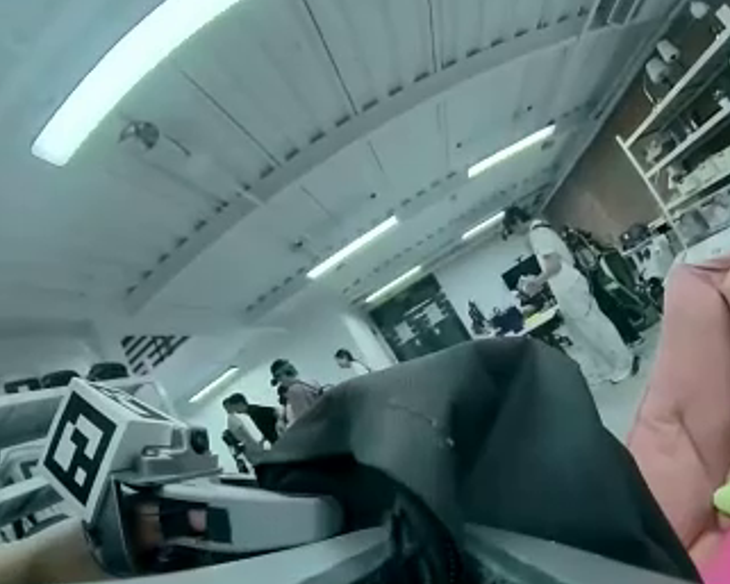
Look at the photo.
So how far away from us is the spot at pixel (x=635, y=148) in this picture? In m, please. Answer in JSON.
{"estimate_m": 3.24}

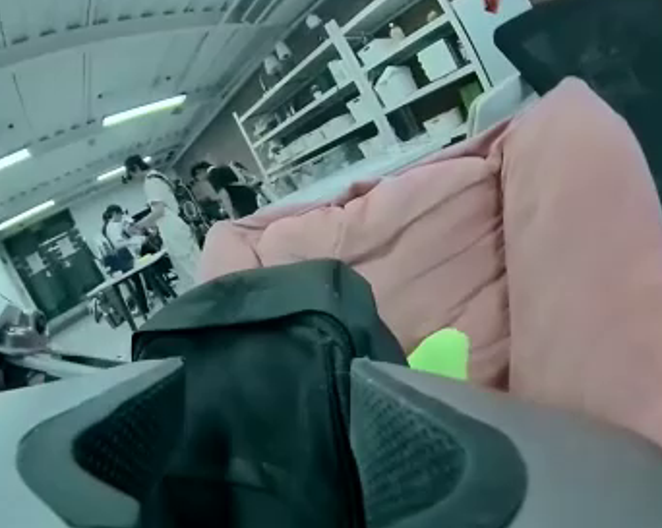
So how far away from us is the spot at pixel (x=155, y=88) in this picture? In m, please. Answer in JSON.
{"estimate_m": 3.20}

